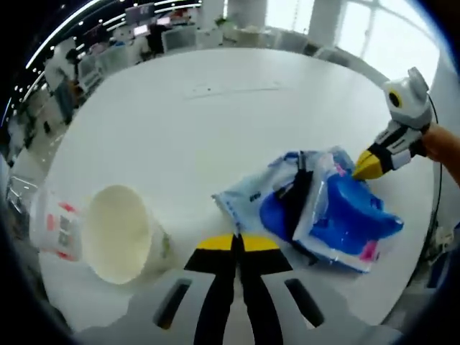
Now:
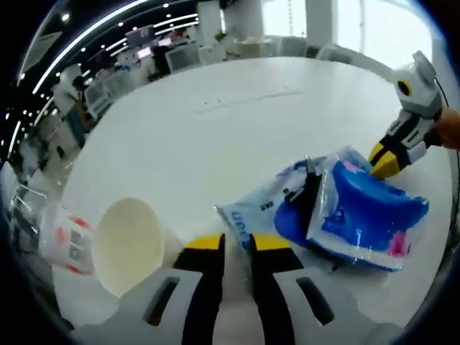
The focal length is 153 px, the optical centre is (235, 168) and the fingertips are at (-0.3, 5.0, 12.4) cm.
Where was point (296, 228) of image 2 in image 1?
[282, 225]
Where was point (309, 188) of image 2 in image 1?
[298, 186]
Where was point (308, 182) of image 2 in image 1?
[298, 179]
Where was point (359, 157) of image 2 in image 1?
[347, 157]
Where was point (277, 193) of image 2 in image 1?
[266, 185]
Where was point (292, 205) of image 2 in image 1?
[280, 202]
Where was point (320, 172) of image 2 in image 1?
[310, 169]
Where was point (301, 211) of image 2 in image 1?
[286, 206]
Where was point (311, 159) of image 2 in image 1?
[303, 155]
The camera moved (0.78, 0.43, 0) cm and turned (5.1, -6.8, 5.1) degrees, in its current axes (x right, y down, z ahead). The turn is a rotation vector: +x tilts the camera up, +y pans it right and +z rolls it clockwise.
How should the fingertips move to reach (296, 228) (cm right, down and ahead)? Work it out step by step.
In image 1: (282, 225)
Lens distortion: too large to triangulate
Estimated depth ≈ 12.9 cm
Right of the camera ≈ 5.8 cm
Down from the camera ≈ 5.7 cm
Offset = (right, down, depth) - fingertips = (5.8, 5.7, 12.9) - (-0.3, 5.0, 12.4) = (6.1, 0.7, 0.5) cm
Would closing now pinch that exact spot? no
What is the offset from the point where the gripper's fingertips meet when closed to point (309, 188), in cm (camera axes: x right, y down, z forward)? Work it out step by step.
In image 1: (298, 186)
Lens distortion: too large to triangulate
Estimated depth ≈ 13.7 cm
Right of the camera ≈ 7.2 cm
Down from the camera ≈ 2.0 cm
Offset = (right, down, depth) - fingertips = (7.2, 2.0, 13.7) - (-0.3, 5.0, 12.4) = (7.5, -3.0, 1.3) cm
Would closing now pinch that exact spot? no
